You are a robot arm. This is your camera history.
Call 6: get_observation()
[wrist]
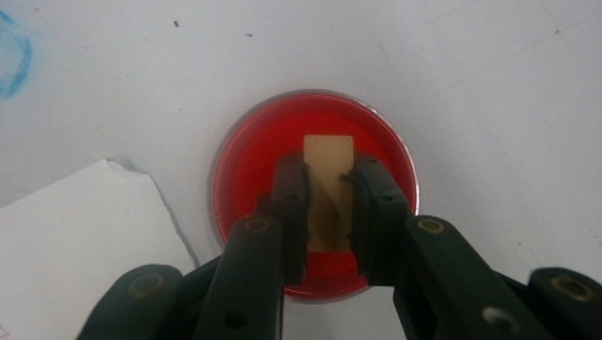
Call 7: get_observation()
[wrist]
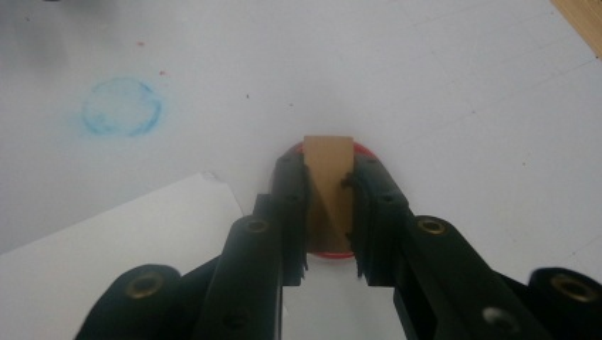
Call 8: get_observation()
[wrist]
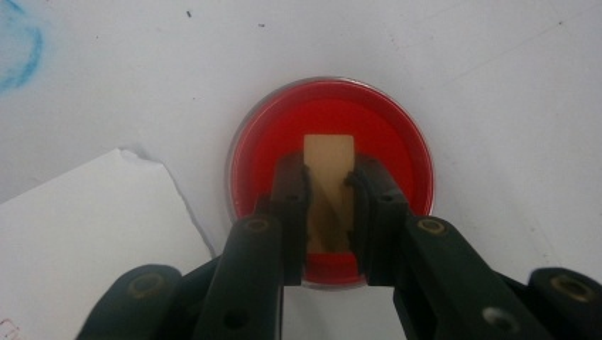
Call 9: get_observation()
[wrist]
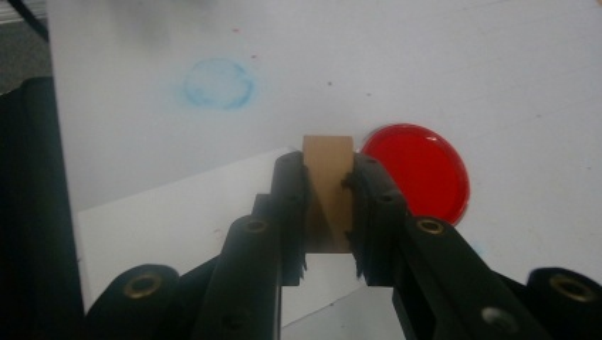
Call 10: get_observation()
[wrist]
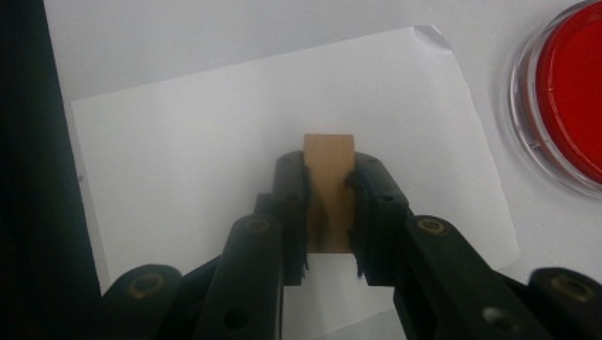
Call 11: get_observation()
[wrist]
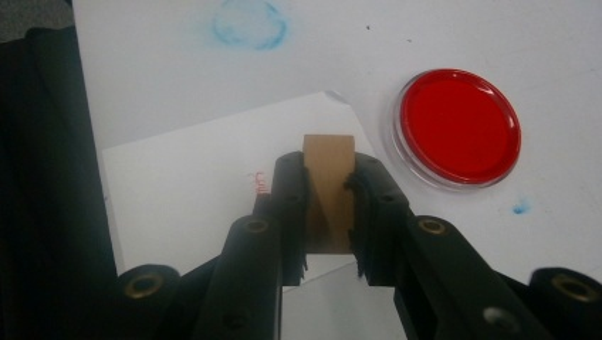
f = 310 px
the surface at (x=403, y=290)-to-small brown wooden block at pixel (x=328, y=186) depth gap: 22 mm
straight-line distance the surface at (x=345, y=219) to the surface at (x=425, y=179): 108 mm
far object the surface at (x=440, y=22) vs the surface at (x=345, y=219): the surface at (x=440, y=22)
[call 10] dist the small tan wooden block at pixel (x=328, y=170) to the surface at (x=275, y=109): 37 mm
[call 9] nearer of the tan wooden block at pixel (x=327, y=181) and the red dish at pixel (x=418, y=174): the tan wooden block
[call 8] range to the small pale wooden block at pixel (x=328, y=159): 93 mm
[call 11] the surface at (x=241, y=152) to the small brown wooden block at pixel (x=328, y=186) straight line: 94 mm
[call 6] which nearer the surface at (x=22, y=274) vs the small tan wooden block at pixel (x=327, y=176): the small tan wooden block at pixel (x=327, y=176)
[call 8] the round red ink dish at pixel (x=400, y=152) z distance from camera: 119 mm
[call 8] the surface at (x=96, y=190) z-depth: 118 mm
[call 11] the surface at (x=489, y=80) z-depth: 216 mm
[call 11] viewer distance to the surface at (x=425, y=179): 184 mm
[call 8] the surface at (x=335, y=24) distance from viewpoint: 137 mm
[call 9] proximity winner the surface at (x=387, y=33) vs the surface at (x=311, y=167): the surface at (x=311, y=167)
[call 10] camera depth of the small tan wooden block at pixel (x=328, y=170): 92 mm
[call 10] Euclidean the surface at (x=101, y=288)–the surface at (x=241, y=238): 70 mm
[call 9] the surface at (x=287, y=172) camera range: 90 mm
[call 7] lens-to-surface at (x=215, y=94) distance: 215 mm
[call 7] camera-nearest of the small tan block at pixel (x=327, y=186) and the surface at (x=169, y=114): the small tan block at pixel (x=327, y=186)
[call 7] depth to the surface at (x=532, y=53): 271 mm
